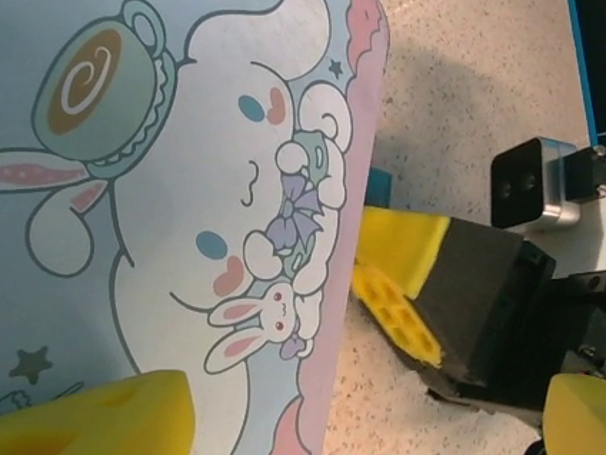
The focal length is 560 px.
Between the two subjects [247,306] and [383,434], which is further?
[383,434]

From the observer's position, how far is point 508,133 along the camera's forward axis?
16.82 inches

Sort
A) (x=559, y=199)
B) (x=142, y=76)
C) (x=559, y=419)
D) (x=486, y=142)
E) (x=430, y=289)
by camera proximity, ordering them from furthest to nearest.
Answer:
(x=486, y=142), (x=559, y=199), (x=430, y=289), (x=142, y=76), (x=559, y=419)

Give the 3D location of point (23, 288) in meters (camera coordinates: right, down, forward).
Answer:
(-0.044, 0.009, 0.093)

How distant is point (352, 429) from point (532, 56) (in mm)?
394

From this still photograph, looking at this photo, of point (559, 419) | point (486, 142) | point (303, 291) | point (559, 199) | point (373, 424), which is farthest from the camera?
point (486, 142)

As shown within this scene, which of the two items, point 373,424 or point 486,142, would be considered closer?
point 373,424

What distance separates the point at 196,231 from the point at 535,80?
46.2 cm

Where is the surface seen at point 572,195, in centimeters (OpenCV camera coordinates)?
(12.1, -1.4, 23.9)

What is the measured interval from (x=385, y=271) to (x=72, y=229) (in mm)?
126

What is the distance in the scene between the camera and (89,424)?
7.6 centimetres

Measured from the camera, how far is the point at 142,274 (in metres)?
0.108

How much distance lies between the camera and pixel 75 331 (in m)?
0.098

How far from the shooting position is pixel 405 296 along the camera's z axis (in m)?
0.199

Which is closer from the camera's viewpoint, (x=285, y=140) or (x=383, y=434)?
(x=285, y=140)

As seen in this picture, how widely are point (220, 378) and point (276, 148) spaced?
5.5 centimetres

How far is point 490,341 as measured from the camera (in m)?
0.206

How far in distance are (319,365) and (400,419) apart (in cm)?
16.3

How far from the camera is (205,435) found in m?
0.113

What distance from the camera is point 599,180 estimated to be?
0.233 m

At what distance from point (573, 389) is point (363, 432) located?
19.6 cm

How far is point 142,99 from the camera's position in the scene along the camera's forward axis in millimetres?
111

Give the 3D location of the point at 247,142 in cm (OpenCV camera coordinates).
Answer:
(-1.3, -2.0, 13.0)
